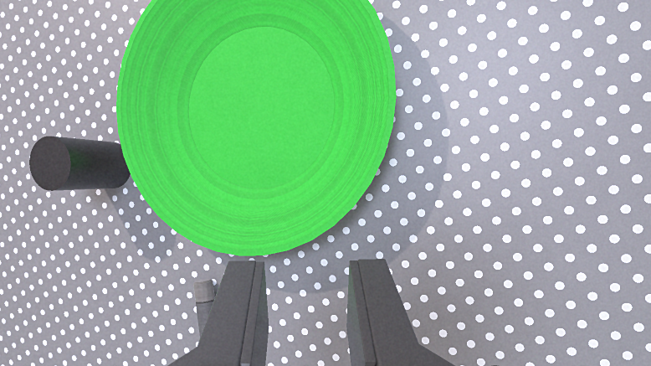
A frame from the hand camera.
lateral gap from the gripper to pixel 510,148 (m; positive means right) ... 0.095
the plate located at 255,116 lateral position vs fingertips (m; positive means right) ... -0.027
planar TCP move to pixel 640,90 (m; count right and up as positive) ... [0.142, 0.031]
